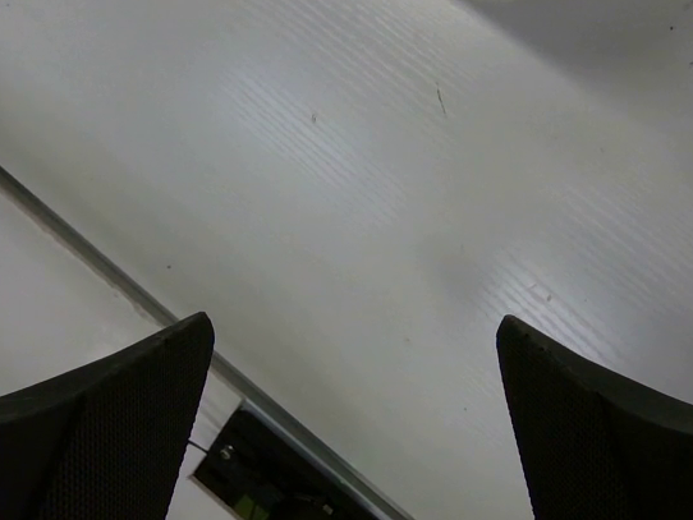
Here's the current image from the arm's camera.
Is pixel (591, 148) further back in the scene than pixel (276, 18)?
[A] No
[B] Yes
A

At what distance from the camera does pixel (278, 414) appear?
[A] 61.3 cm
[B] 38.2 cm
B

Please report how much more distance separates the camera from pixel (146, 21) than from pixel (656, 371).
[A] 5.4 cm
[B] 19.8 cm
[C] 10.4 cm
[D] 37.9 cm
A

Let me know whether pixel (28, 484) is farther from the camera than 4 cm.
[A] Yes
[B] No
A

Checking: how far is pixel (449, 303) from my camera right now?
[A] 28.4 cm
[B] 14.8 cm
A

